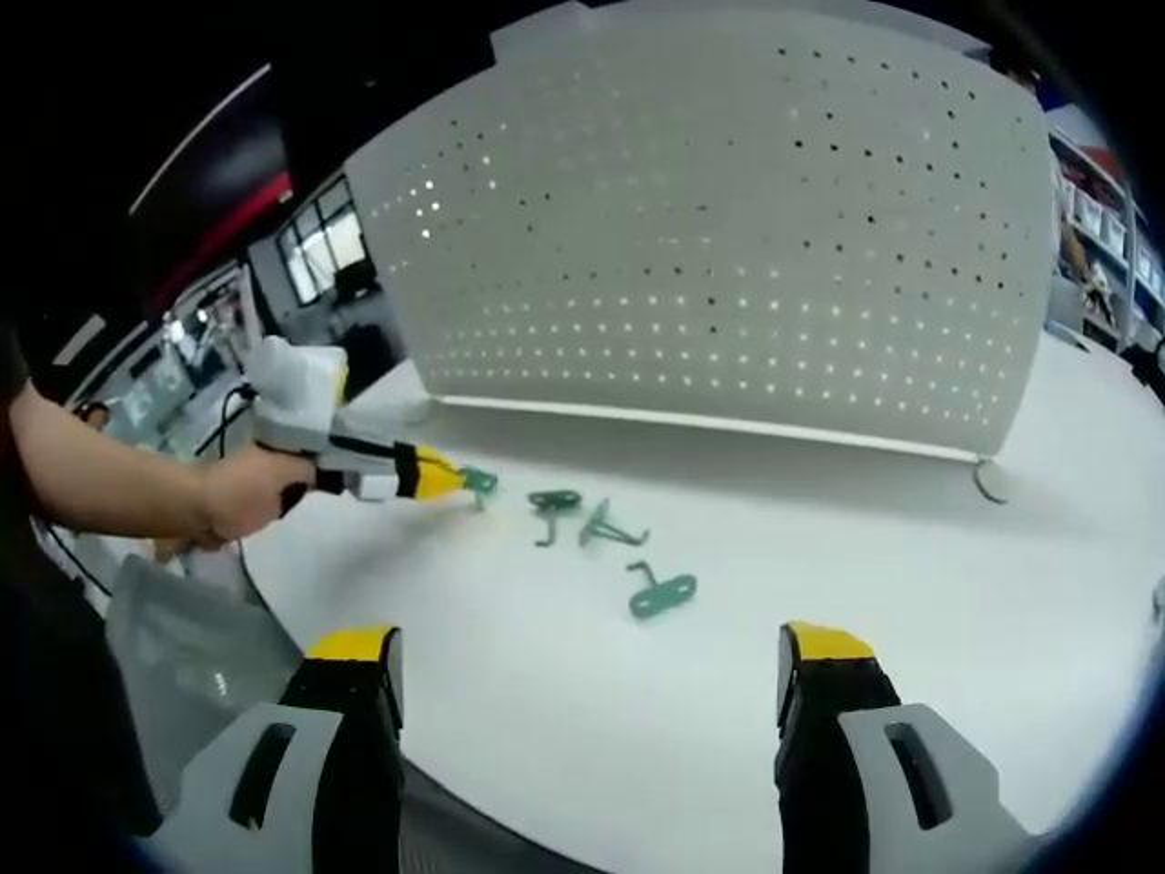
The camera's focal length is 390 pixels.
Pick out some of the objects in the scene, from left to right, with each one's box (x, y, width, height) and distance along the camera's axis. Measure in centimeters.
- green hook: [459, 466, 40, 44]; 33.7 cm
- green hook: [528, 490, 54, 58]; 31.8 cm
- green hook: [579, 499, 71, 47]; 28.8 cm
- green hook: [626, 561, 71, 58]; 22.2 cm

